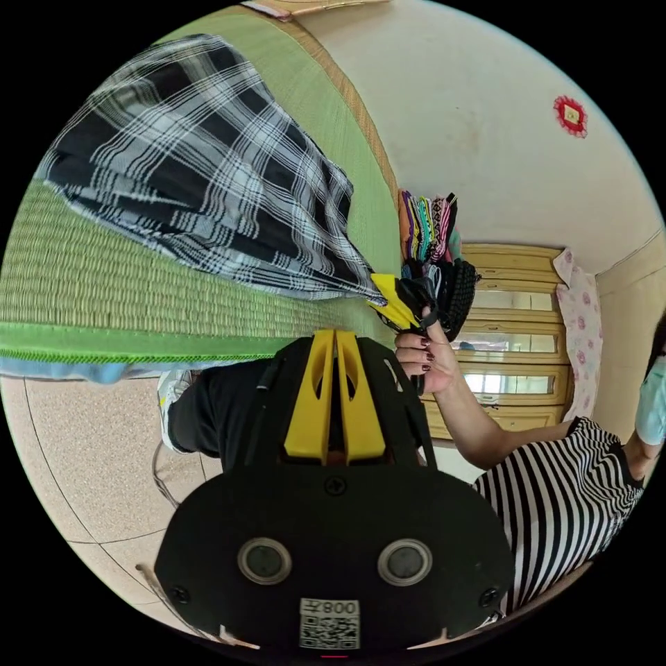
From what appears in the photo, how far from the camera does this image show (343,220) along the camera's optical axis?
0.969 ft

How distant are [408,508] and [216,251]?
6.29 inches

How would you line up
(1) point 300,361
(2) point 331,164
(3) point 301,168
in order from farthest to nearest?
(2) point 331,164 → (3) point 301,168 → (1) point 300,361

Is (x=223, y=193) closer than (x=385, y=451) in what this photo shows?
No

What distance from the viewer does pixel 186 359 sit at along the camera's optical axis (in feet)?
0.367

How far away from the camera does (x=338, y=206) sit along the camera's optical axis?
281mm

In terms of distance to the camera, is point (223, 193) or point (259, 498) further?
point (223, 193)

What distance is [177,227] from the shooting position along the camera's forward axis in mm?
79

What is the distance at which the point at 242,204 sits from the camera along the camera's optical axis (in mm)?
110

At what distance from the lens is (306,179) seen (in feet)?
0.605

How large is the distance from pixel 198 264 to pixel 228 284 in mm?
33

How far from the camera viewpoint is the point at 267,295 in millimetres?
174

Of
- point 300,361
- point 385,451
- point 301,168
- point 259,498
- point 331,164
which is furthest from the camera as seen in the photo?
point 331,164

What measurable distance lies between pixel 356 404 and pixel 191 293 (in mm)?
129

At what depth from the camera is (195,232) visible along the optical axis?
8.9cm

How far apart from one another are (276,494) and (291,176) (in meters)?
0.251

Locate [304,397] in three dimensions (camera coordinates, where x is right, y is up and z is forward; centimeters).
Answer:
(-1.3, -2.5, 8.0)

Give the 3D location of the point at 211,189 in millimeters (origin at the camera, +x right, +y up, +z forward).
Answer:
(-82, 100, 90)

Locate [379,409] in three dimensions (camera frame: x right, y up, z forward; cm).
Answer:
(1.8, -2.8, 7.5)

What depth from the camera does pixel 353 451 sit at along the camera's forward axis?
62mm

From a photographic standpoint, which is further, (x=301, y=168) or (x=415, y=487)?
(x=301, y=168)

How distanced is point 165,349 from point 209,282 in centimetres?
5.8

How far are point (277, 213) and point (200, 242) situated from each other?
6.9 centimetres
